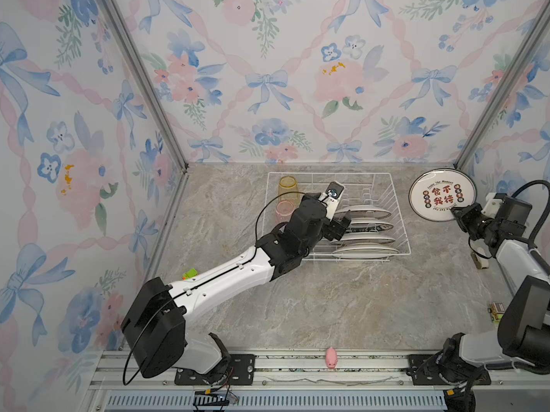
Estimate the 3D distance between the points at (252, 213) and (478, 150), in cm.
92.2
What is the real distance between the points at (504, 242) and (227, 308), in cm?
74.2
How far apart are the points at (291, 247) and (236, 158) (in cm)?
74.7
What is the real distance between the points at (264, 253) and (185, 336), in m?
0.18
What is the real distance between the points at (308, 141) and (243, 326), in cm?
71.8
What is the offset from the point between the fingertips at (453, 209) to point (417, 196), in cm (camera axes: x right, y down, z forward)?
-8.1, -3.8, 7.5
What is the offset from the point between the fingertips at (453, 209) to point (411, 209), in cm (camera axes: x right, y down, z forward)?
-11.2, 0.3, 4.5
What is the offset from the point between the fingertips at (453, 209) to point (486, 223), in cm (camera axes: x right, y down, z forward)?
1.1, 2.9, -14.5
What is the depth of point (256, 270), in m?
0.53
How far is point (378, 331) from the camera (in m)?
0.82
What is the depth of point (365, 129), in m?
1.13
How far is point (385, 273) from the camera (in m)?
0.93
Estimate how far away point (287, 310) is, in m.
0.85
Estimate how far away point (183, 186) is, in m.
1.18
